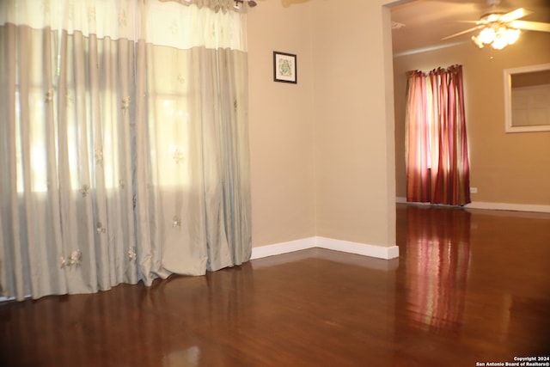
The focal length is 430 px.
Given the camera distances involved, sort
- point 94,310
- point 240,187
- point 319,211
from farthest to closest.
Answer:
point 319,211 → point 240,187 → point 94,310

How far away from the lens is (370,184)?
3.91m

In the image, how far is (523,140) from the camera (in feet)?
22.0

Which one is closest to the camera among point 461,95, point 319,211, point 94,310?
point 94,310

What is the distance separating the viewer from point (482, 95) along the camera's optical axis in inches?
279

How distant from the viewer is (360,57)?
3.92 m

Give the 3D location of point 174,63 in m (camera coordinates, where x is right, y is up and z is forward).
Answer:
(-0.78, 0.93, 3.33)

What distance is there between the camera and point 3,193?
2689 millimetres

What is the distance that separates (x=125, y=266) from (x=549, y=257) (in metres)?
3.46

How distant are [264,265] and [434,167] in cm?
492

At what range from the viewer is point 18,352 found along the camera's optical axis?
199 cm

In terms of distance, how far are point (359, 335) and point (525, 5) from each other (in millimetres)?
5151

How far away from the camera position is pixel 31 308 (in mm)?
2625

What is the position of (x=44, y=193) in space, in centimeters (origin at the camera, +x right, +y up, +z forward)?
(-150, -7, 280)

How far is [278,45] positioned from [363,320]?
2.71m

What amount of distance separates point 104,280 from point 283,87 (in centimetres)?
232

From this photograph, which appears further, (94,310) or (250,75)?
(250,75)

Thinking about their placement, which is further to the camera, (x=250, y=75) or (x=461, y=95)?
(x=461, y=95)

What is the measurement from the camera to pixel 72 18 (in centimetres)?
288

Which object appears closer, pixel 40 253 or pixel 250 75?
pixel 40 253

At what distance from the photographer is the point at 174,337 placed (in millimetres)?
2150

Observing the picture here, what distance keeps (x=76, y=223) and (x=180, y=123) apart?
3.48 ft

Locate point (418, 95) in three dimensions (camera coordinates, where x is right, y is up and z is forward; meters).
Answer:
(2.57, 1.57, 7.75)
